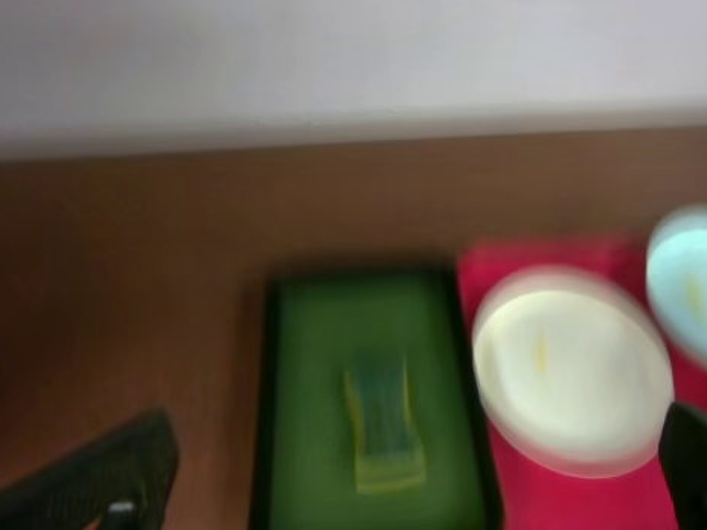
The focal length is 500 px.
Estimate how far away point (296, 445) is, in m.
0.42
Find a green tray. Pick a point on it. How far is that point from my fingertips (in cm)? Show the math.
Where the fingertips would meet: at (417, 432), depth ≈ 9.5 cm
Green tray: at (345, 316), depth ≈ 49.6 cm
Forward = object depth − fingertip depth = 49.6 − 9.5 = 40.1 cm
Right of the fingertips ≈ -7.6 cm
Down from the fingertips ≈ 2.5 cm
Straight-line distance = √(forward² + right² + down²) = √(40.1² + (-7.6)² + 2.5²) = 40.9 cm
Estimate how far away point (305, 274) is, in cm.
52.7
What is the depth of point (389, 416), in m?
0.41
